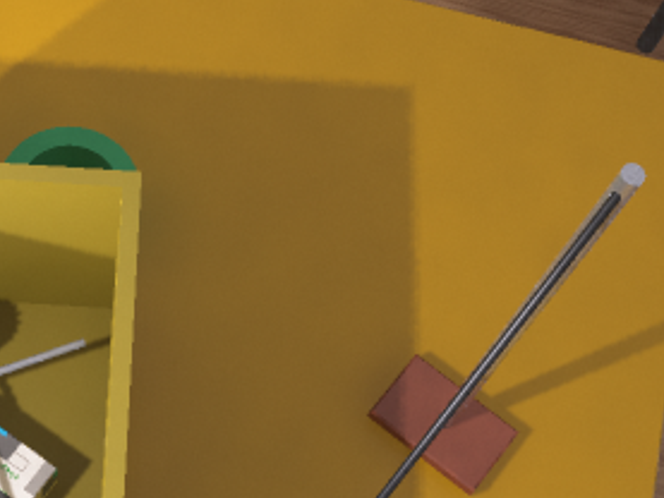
Which has more distance from the camera: the point at (22,264) or the point at (20,13)?
a. the point at (20,13) b. the point at (22,264)
a
How far apart, point to point, are the point at (51,389) and the point at (629,372)?
a. 443 mm b. 256 mm c. 148 mm d. 86 mm
a
In this photo, does the point at (629,372) lie less than 2600 mm from the point the shot was taken from?
a. Yes b. No
a
How far is the point at (15,281) away from the point at (22,264)?
a. 19 mm b. 34 mm
b
please estimate depth for the point at (15,281)
a. 562 mm b. 1147 mm c. 803 mm
b
